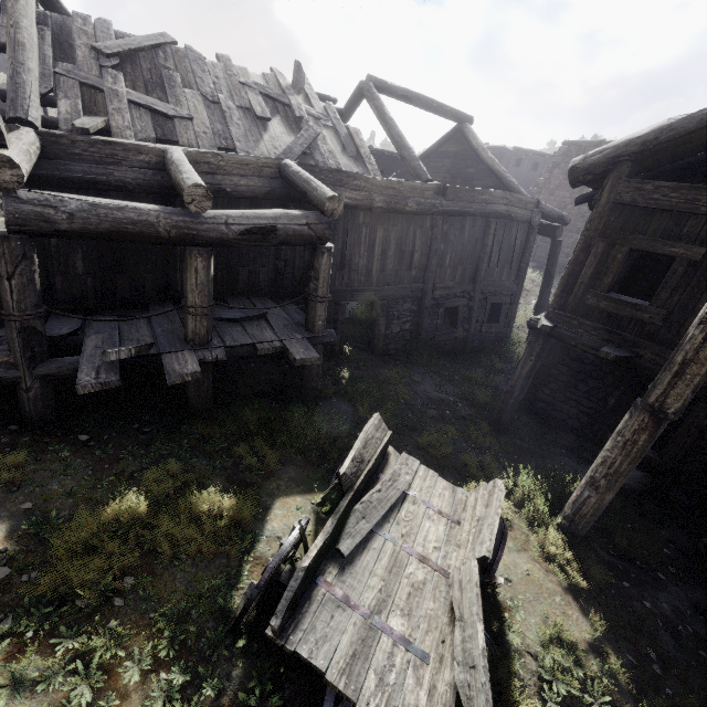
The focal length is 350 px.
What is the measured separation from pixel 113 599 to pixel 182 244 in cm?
464

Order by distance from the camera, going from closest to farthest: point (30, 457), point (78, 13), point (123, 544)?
point (123, 544) < point (30, 457) < point (78, 13)

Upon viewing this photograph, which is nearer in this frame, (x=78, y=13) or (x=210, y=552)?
(x=210, y=552)

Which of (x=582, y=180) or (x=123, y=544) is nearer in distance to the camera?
(x=123, y=544)

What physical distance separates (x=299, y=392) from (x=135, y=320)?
3709mm

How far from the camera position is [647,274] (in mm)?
10125

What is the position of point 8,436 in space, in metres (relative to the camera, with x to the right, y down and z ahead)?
(-4.86, 1.17, 4.97)

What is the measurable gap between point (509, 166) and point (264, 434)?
46.5 meters

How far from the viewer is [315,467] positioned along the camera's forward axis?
613cm

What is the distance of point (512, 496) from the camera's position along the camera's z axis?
6.70 m

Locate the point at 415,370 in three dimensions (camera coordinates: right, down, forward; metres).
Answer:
(1.98, 0.54, 11.21)

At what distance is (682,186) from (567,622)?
23.0 ft

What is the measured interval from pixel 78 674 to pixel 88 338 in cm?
468

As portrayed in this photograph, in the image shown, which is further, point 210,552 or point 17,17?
point 17,17

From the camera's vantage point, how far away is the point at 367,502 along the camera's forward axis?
14.4 feet

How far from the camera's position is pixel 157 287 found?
7578 mm

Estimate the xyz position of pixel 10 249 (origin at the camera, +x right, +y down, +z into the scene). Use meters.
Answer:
(-4.42, -1.35, 4.55)

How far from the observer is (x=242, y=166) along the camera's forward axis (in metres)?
7.46

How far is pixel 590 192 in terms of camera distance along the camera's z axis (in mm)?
8367

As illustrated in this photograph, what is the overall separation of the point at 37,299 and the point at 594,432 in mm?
12158

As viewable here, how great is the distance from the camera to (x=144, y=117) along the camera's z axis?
291 inches

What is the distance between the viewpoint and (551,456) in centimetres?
872

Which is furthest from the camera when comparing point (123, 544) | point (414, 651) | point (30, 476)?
point (30, 476)
